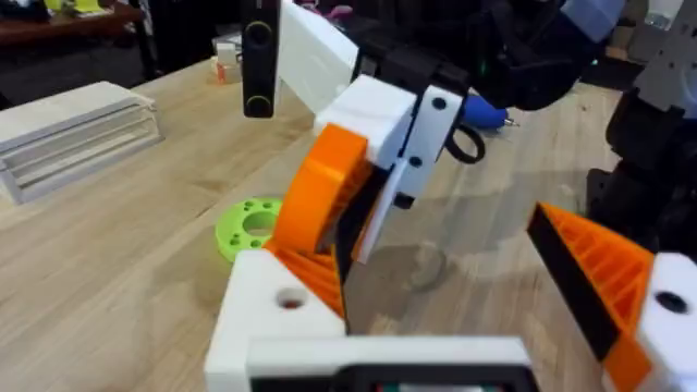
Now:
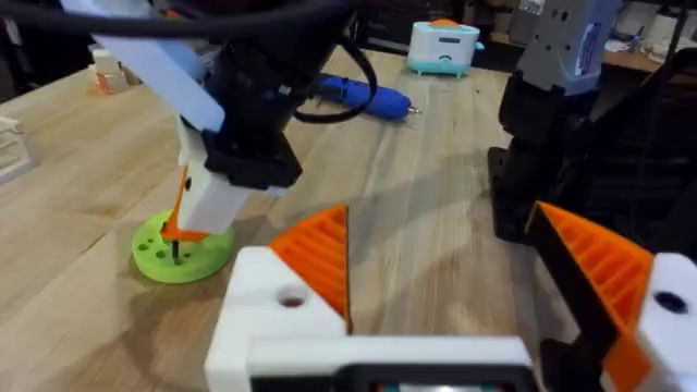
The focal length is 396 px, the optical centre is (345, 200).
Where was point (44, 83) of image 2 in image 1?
[169, 71]
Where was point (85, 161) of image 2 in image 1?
[201, 141]
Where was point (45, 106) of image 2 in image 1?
[173, 89]
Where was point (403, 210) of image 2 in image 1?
[488, 222]
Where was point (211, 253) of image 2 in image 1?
hidden
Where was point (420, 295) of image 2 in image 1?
[497, 308]
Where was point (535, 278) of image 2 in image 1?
hidden
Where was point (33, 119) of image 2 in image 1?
[163, 100]
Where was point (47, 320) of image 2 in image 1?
[161, 271]
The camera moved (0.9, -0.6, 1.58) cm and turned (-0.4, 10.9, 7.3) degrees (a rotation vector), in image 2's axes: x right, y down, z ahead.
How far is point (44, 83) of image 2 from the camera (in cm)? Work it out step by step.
In image 1: (169, 71)
Lens distortion: small
With the camera's turn undone = (169, 71) rotated by (0.4, -10.9, -7.3) degrees = (51, 84)
Disparity in x = 51 - 44 = 7 px, too small to triangulate
Depth: about 228.7 cm
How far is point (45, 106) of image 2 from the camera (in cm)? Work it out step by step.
In image 1: (173, 89)
Lens distortion: small
With the camera's turn undone = (173, 89) rotated by (0.4, -10.9, -7.3) degrees = (59, 104)
Disparity in x = 59 - 45 = 14 px
Pixels from centre = 59 - 345 = -286 px
Depth = (focal length * move right - pixels from centre * move ahead) / disparity = (396 * 0.9 - (-286) * 1.58) / 14 = (356.4 - (-451.88)) / 14 = 808.28 / 14 = 57.7 cm
